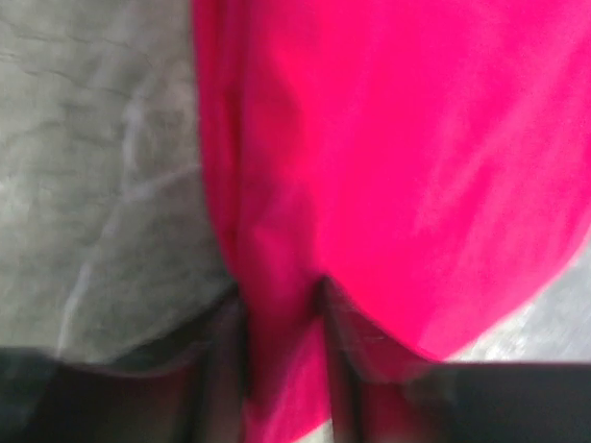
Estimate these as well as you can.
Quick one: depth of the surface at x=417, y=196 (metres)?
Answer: 0.171 metres.
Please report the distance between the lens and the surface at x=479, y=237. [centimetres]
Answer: 20.5 centimetres.
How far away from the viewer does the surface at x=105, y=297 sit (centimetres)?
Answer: 12.2 centimetres.
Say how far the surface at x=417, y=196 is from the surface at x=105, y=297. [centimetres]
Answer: 12.3 centimetres.
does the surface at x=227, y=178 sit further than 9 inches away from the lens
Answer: No.
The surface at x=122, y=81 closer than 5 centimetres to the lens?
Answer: No.
